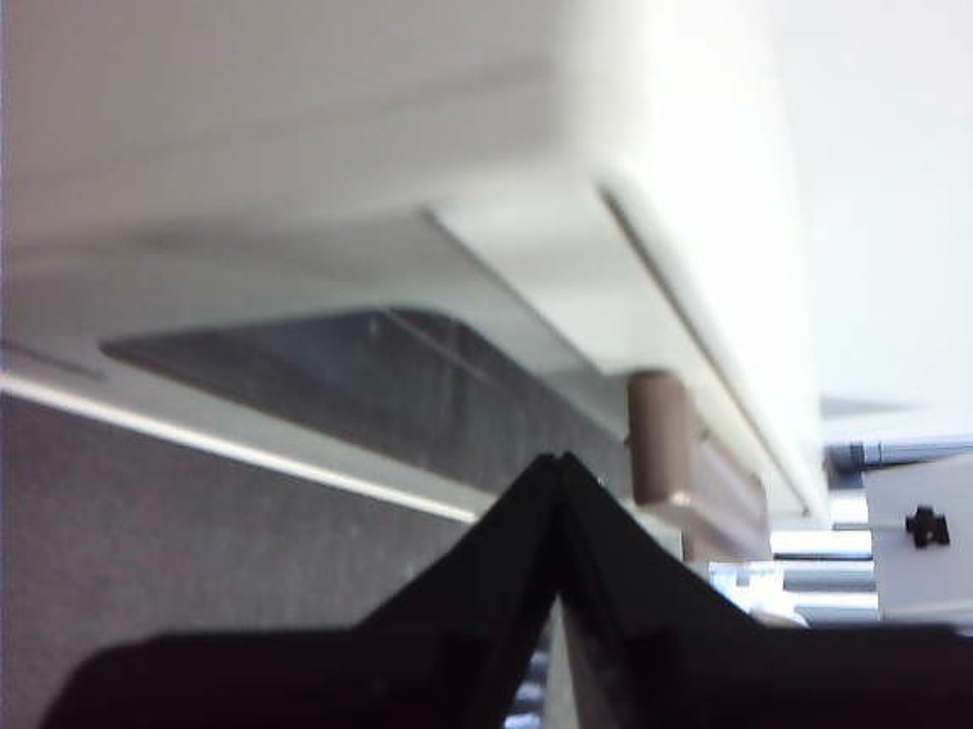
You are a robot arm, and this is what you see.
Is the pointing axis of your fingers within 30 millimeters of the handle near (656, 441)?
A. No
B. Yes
B.

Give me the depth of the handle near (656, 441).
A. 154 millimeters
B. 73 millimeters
A.

